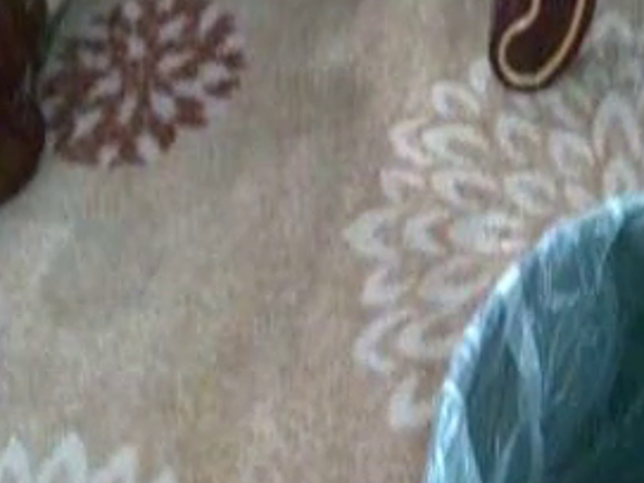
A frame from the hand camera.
<question>Estimate the camera's range to the spot at 215,48. Give it in inches. Roughly is fine.</question>
<answer>roughly 32 inches</answer>
<question>Please tell me the depth of the spot at 248,477 as seen from the camera. Give it in inches. Roughly is fine.</question>
<answer>roughly 21 inches</answer>
<question>Estimate depth: the spot at 158,298. Give it in inches. Roughly is fine.</question>
<answer>roughly 25 inches</answer>
<question>Camera-to-spot at 196,210 range in inches? Roughly is fine.</question>
<answer>roughly 27 inches</answer>
<question>Looking at this photo, what's the depth of the spot at 84,222 in inches? Roughly is fine.</question>
<answer>roughly 28 inches</answer>
<question>How distant is the spot at 196,210 from the spot at 165,215 in inches? Roughly is fine.</question>
<answer>roughly 1 inch</answer>
<question>Need depth of the spot at 165,215 from the camera. Give it in inches. Roughly is fine.</question>
<answer>roughly 27 inches</answer>
